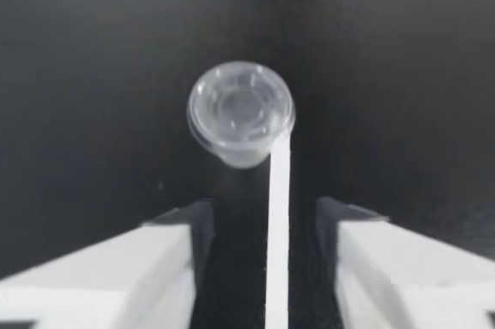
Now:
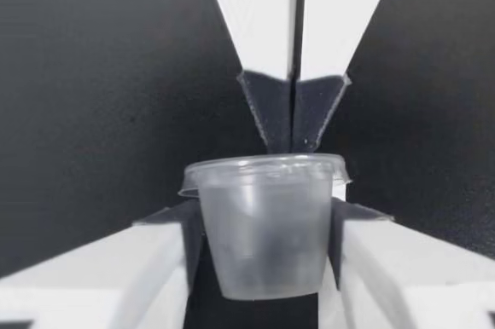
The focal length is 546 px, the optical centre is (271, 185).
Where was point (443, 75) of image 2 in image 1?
[355, 64]
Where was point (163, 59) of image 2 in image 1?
[173, 49]
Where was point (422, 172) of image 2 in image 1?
[338, 123]
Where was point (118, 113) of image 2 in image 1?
[143, 82]
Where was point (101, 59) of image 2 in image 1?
[132, 48]
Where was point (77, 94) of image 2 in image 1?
[116, 69]
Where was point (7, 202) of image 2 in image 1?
[71, 135]
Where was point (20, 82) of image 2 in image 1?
[78, 61]
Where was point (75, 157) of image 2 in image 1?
[115, 109]
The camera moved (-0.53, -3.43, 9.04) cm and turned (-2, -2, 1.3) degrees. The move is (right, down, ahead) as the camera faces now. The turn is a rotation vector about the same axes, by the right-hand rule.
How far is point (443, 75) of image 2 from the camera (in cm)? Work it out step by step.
Match in image 1: (355, 64)
Lens distortion: small
Corrected for the turn = (355, 64) rotated by (2, 2, -1.3) degrees = (372, 41)
Disparity in x = 372 - 443 = -71 px
Pixels from centre = 372 - 271 = 101 px
Depth = (focal length × move right - pixels from centre × move ahead) / disparity = (546 × (-0.53) - 101 × 9.04) / (-71) = (-289.38 - 913.04) / (-71) = -1202.42 / (-71) = 16.9 cm
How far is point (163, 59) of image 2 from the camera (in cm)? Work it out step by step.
Match in image 1: (173, 49)
Lens distortion: small
Corrected for the turn = (173, 49) rotated by (2, 2, -1.3) degrees = (188, 31)
Disparity in y = 31 - 59 = -28 px
Pixels from centre = 31 - 185 = -154 px
Depth = (focal length × move down - pixels from centre × move ahead) / disparity = (546 × (-3.43) - (-154) × 9.04) / (-28) = (-1872.78 - (-1392.16)) / (-28) = -480.62 / (-28) = 17.2 cm
